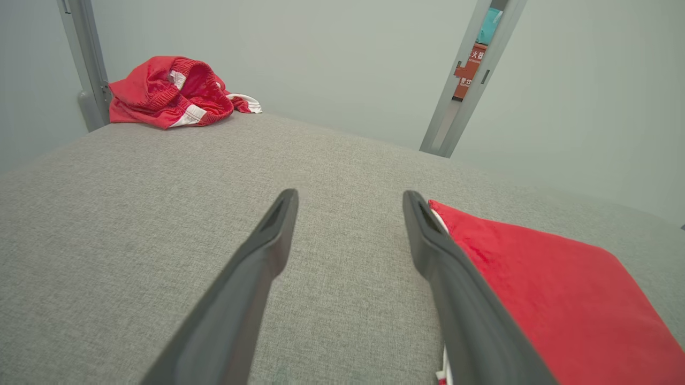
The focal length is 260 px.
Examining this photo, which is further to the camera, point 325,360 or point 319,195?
point 319,195

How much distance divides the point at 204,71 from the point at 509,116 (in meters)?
0.723

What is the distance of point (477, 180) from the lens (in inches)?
15.94

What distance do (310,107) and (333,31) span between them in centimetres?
20.2

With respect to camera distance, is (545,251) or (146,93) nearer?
(545,251)

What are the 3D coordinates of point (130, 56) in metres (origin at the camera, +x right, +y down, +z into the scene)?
(-0.596, -0.360, 0.710)

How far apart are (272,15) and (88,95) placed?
52.0 cm

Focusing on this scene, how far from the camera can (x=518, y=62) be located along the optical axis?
0.619 metres

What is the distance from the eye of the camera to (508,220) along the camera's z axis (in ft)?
1.053

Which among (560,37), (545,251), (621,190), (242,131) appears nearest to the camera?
(545,251)

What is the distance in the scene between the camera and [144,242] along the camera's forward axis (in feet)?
0.679

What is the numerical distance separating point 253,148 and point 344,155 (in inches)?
4.94

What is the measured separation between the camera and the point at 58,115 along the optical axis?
0.586 m

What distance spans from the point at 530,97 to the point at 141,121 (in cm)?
83.7

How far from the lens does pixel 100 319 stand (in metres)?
0.161

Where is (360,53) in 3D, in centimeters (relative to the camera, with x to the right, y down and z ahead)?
(4.7, -32.9, 65.4)

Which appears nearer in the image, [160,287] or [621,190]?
[160,287]

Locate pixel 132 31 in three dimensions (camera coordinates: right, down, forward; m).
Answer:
(-0.562, -0.412, 0.673)

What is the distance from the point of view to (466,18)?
59.1 centimetres

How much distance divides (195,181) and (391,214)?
213 millimetres

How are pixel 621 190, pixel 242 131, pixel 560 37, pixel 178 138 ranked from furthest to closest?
pixel 621 190, pixel 560 37, pixel 242 131, pixel 178 138

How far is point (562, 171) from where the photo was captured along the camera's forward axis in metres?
0.756

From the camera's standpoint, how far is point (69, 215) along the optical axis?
0.702 ft
